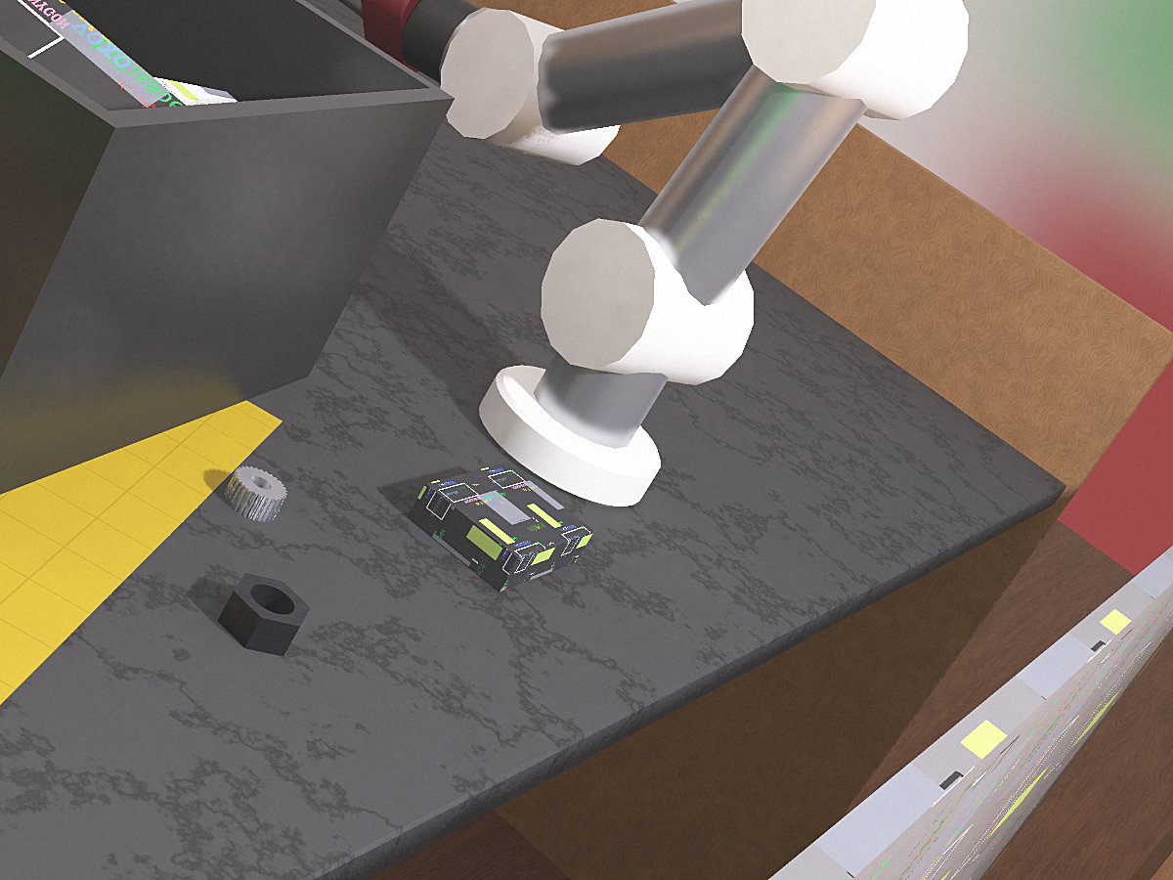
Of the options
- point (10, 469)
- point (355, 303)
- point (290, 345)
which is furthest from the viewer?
point (355, 303)

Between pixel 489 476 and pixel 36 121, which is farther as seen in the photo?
pixel 489 476

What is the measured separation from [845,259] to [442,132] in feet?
1.671

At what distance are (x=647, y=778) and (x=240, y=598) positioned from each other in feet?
4.916

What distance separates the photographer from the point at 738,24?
127.0 centimetres

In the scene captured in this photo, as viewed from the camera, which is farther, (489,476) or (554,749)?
(489,476)

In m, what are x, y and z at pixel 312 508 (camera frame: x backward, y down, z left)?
(-1.105, 0.041, 0.164)

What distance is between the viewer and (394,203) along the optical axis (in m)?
1.210

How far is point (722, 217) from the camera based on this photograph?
1.261 metres

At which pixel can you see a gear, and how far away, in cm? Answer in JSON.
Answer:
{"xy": [255, 494], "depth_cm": 104.8}

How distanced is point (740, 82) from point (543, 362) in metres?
0.363

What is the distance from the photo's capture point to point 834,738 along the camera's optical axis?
224.6 cm

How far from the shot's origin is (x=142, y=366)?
100.5cm

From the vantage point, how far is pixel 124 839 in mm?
768

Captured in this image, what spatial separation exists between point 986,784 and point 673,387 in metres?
0.699

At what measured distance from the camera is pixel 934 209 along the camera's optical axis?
2.125 meters

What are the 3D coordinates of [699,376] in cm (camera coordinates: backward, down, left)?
(-135.2, -4.6, -8.3)

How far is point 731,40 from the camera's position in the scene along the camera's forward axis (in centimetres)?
127.6
